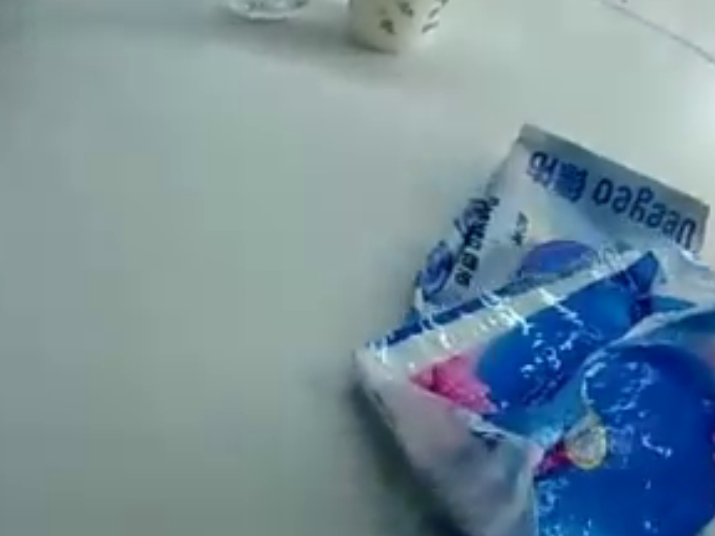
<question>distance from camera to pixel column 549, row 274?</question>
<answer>18.0 cm.</answer>
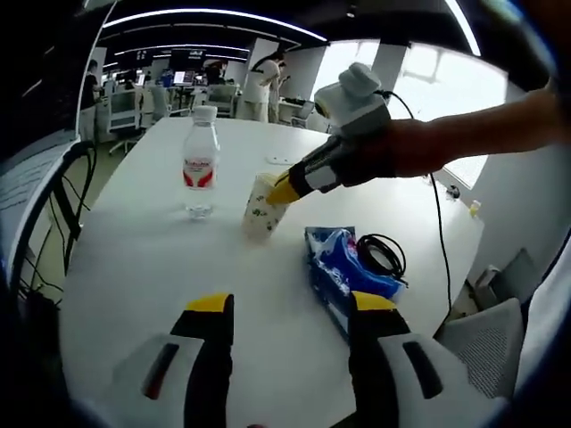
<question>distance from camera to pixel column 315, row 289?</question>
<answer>23.4 cm.</answer>
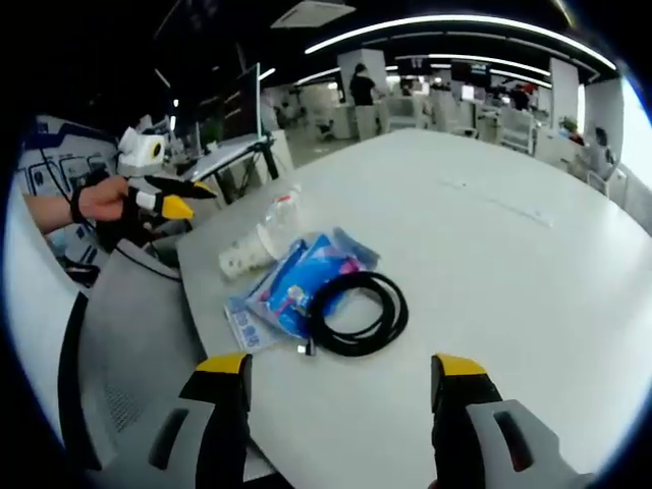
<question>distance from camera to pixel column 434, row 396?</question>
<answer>7.9 cm.</answer>
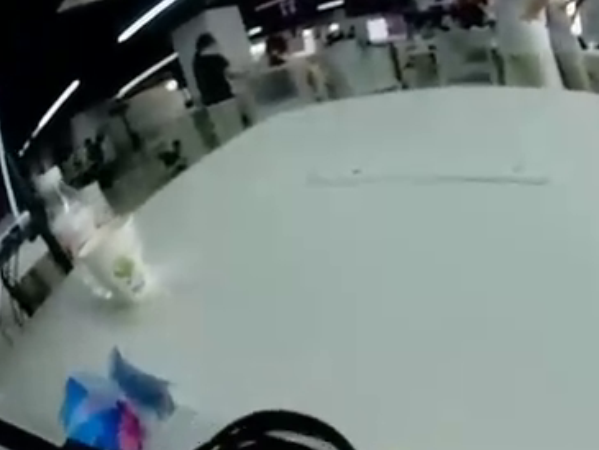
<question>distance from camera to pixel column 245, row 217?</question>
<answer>42.9 cm.</answer>
